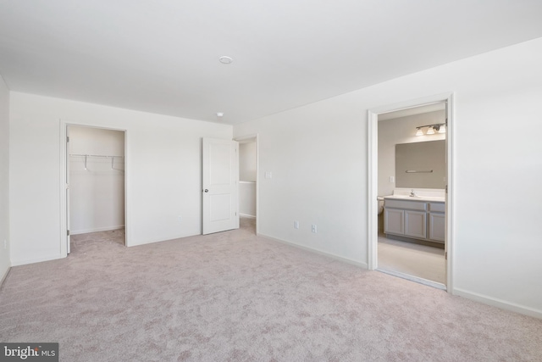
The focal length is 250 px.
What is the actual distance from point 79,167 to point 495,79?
697cm

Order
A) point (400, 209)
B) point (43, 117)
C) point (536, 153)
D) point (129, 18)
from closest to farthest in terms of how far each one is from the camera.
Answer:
point (129, 18)
point (536, 153)
point (43, 117)
point (400, 209)

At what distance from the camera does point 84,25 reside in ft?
6.34

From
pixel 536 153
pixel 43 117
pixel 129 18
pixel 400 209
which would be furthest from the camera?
pixel 400 209

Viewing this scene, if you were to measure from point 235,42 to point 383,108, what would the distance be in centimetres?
200

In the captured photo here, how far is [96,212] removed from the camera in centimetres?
558

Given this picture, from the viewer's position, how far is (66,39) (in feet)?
6.94

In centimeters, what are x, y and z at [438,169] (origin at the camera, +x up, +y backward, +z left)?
(20, -463, -308)

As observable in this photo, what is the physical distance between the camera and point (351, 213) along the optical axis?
353 cm

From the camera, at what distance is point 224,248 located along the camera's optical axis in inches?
167

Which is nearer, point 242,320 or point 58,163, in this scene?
point 242,320

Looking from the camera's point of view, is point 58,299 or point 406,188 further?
point 406,188

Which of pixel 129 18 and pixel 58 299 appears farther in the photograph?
pixel 58 299

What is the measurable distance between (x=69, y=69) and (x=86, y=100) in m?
1.31

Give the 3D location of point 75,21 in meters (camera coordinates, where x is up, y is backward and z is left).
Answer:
(1.19, -1.88, 1.46)

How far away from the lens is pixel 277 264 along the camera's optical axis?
347cm

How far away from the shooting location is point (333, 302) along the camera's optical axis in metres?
2.46

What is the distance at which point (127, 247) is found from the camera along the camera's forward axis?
4312 mm

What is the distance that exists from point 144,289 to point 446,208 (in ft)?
11.2

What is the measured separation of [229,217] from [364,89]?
3760 millimetres

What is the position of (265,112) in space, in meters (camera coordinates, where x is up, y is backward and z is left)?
(1.26, -4.61, 0.10)

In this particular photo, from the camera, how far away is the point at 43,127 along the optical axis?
364cm

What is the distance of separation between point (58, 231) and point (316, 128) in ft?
13.8
